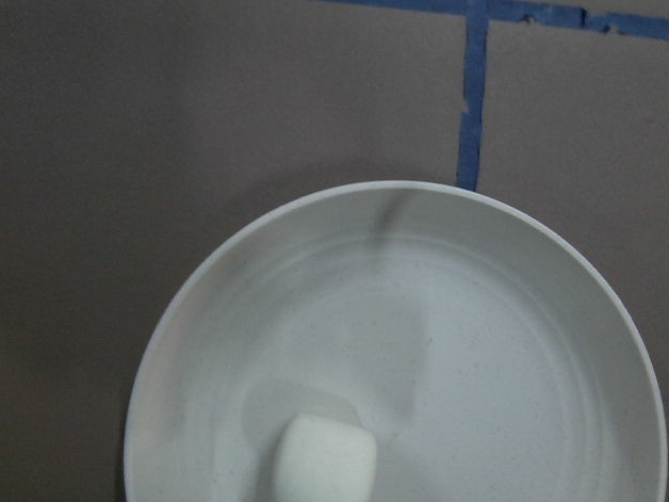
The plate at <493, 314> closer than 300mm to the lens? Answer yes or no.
yes
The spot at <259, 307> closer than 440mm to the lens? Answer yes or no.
yes
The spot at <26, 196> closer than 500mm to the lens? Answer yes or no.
yes
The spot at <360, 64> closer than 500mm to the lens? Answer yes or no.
yes
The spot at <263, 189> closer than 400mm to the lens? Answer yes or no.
yes
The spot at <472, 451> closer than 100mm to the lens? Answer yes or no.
no
